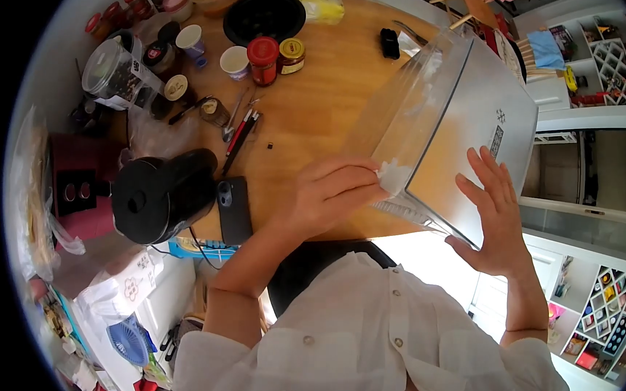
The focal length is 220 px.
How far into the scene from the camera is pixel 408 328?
19.9 centimetres

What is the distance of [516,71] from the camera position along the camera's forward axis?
106.9 centimetres

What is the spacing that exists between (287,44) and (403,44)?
404 mm

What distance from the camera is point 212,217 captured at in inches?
20.49

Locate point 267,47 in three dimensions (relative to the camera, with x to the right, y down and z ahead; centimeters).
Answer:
(-9.8, -28.6, 36.2)

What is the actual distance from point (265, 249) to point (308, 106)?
0.389m

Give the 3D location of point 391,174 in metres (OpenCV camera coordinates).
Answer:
(0.076, -0.021, 0.209)

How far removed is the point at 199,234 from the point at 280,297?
25.6cm

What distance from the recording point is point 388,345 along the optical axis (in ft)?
0.593

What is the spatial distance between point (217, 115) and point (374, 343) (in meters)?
0.494

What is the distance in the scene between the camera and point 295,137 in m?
0.540

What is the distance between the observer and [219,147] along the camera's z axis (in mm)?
517

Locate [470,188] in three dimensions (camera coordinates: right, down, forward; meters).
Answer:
(0.165, -0.007, 0.193)

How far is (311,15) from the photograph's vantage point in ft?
1.489

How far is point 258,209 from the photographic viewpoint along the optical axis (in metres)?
0.552

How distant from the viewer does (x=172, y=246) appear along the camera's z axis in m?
0.733

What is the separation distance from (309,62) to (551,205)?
99.53 inches
